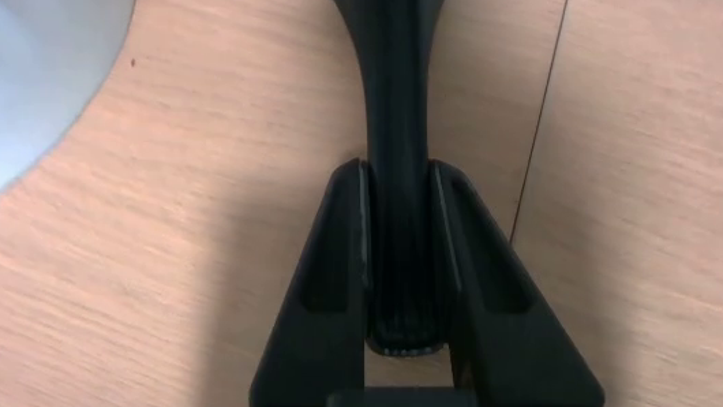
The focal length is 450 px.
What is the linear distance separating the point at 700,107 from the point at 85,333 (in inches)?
7.91

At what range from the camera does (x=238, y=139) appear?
14.0cm

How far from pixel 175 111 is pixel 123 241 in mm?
44

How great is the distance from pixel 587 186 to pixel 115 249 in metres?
0.148

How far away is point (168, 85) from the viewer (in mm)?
143

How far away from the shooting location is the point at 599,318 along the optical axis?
0.129 metres

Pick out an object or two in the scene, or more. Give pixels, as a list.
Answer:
- black ribbed utensil handle [392,55]

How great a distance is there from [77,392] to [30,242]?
1.89 inches

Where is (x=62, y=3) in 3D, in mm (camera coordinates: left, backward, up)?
(84, -122, 56)

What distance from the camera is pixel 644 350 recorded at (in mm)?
126

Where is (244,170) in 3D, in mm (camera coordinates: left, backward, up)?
(36, -139, 10)

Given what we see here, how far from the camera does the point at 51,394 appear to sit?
128 mm

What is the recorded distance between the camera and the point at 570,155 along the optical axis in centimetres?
13.7

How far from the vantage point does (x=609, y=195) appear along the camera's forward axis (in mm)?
134

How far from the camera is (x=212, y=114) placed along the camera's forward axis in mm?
141
